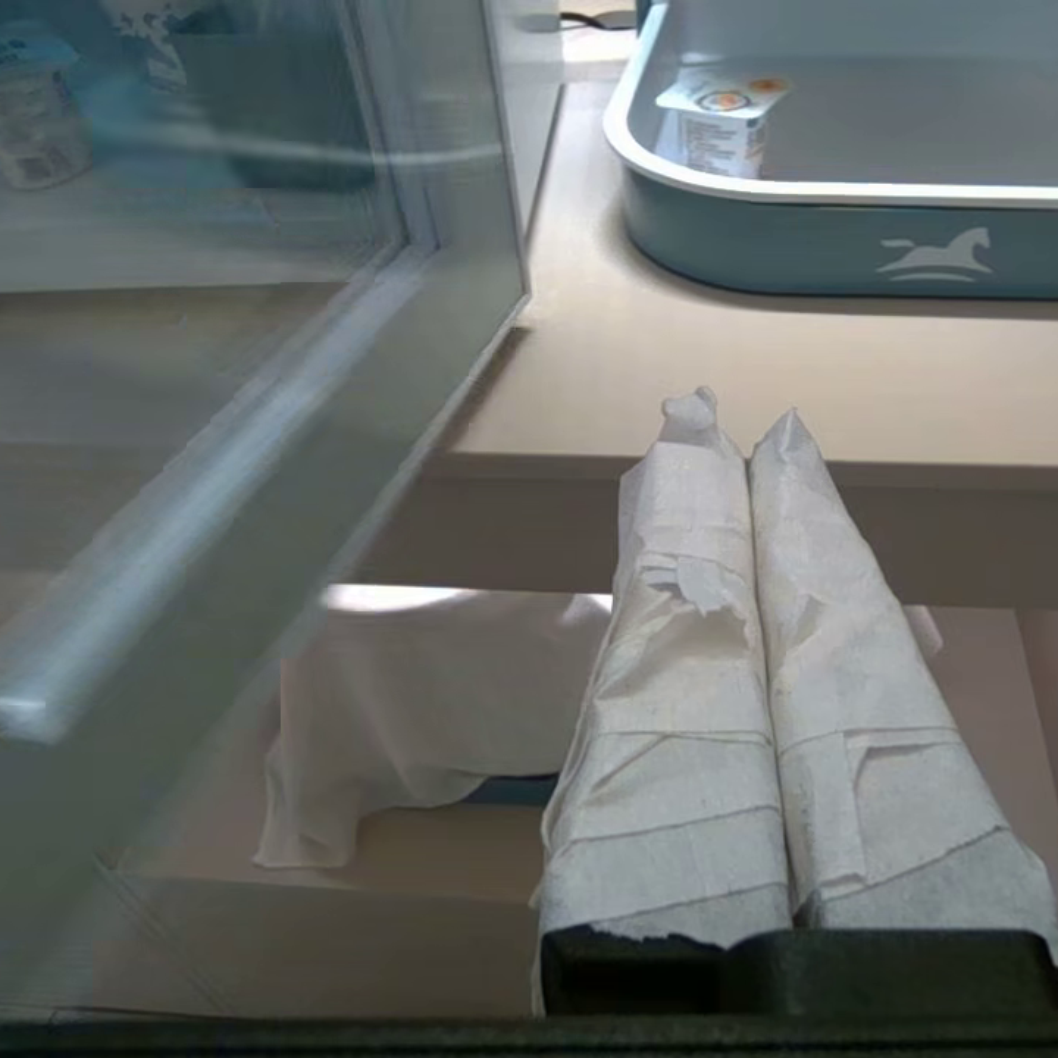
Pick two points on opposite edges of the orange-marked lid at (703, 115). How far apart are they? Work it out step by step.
Real span ≈ 5.9 cm
Edges: (656, 104), (762, 129)
Apparent span = sqrt((762 - 656)^2 + (129 - 104)^2) = 109 px
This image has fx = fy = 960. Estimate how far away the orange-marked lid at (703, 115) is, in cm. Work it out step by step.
Distance = focal length * real span / apparent span = 960 * 5.9 / 109 = 52.0 cm
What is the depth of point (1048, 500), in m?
0.409
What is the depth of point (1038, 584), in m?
0.448
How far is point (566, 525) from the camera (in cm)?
44.3
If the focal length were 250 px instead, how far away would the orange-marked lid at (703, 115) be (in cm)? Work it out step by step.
Distance = focal length * real span / apparent span = 250 * 5.9 / 109 = 13.5 cm
